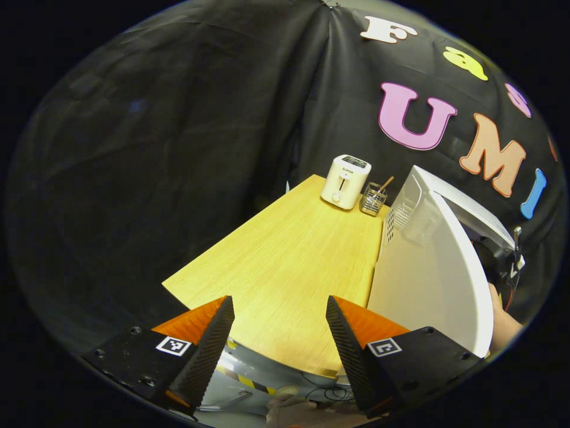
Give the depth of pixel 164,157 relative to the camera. 0.345 metres
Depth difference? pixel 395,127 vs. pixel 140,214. 0.266 metres
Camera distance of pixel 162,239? 0.424 metres
